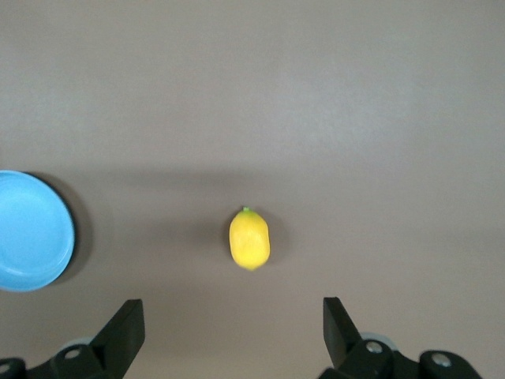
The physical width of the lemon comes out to 55 mm.
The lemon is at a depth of 427 mm.
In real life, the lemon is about 89 mm long.
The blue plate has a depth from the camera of 493 mm.
